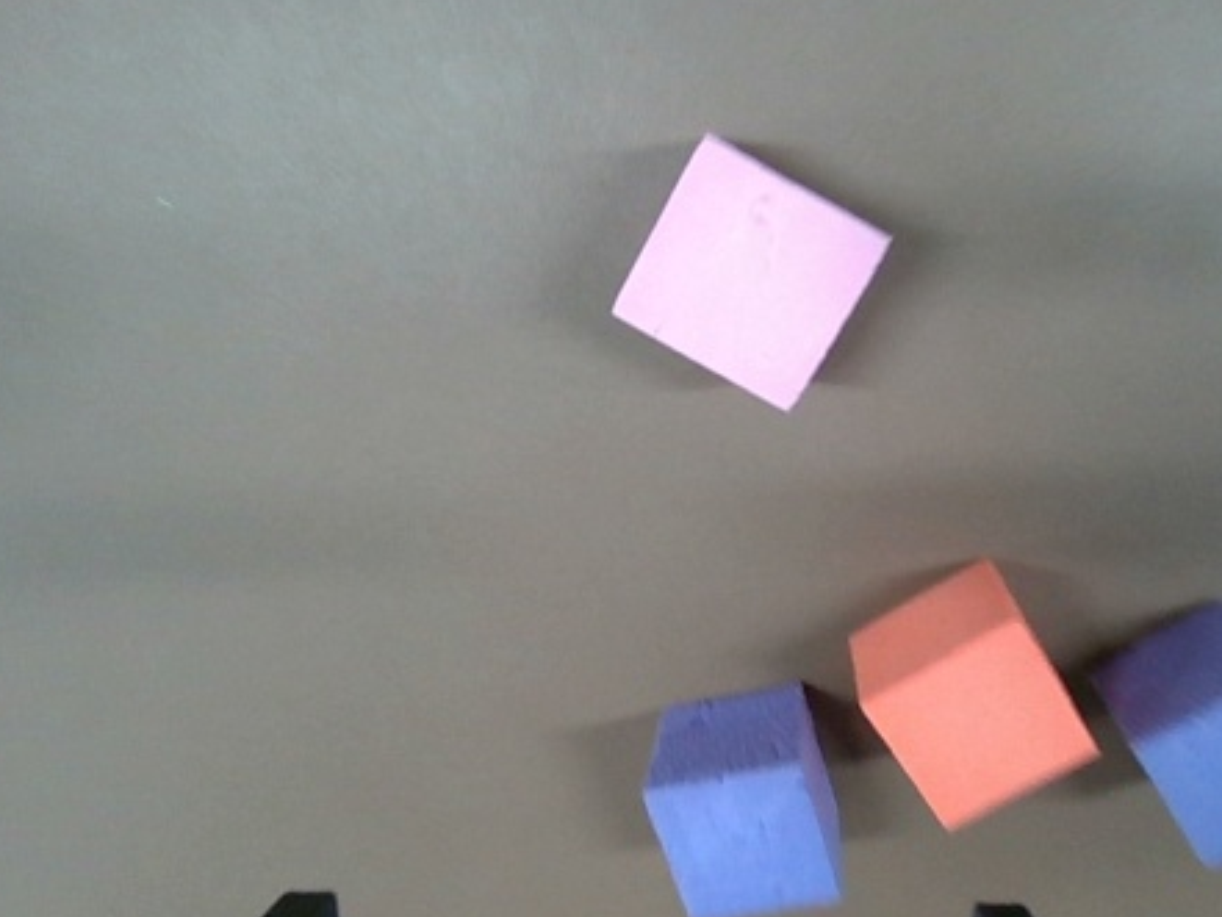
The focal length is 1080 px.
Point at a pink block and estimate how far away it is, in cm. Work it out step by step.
Location: (749, 278)
Endpoints: (658, 222), (841, 325)
Apparent size = sqrt((841 - 658)^2 + (325 - 222)^2) = 210 px
Physical size ≈ 6.3 cm
Distance = focal length * physical size / apparent size = 1080 * 6.3 / 210 = 32.4 cm
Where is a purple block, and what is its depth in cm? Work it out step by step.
Location: (744, 804)
Endpoints: (720, 700), (760, 912)
Apparent size = sqrt((760 - 720)^2 + (912 - 700)^2) = 216 px
Physical size ≈ 8.2 cm
Distance = focal length * physical size / apparent size = 1080 * 8.2 / 216 = 41.0 cm
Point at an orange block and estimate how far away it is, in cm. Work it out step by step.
Location: (965, 693)
Endpoints: (909, 603), (1018, 793)
Apparent size = sqrt((1018 - 909)^2 + (793 - 603)^2) = 219 px
Physical size ≈ 8.0 cm
Distance = focal length * physical size / apparent size = 1080 * 8.0 / 219 = 39.5 cm
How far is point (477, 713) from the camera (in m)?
0.447
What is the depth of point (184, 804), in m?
0.468
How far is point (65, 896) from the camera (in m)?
0.488
